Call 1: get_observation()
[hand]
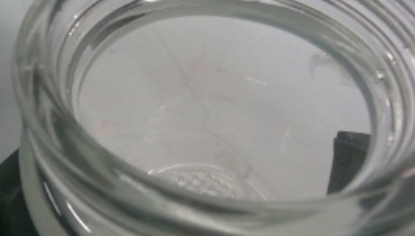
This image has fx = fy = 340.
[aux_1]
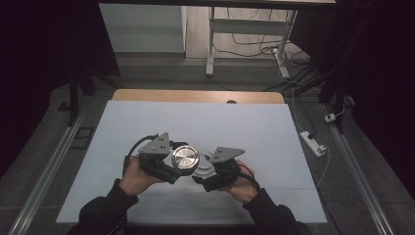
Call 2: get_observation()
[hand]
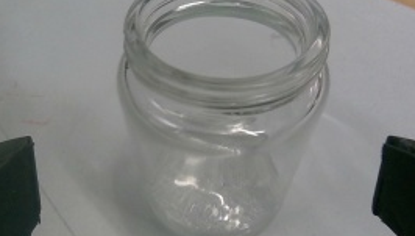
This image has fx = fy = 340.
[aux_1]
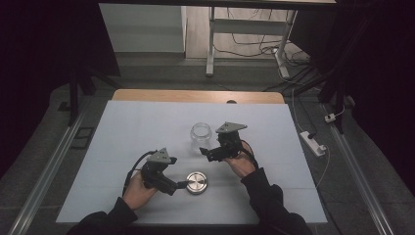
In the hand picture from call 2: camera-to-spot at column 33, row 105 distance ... 8.5 inches
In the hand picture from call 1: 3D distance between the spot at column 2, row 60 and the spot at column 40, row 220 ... 9.7 inches
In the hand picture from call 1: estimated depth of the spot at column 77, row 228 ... 2.7 inches
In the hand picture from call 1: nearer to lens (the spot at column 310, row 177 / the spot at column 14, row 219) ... the spot at column 14, row 219
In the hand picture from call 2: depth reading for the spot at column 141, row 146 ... 7.5 inches
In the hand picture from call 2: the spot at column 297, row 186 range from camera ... 7.3 inches
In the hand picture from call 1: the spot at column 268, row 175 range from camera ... 7.9 inches
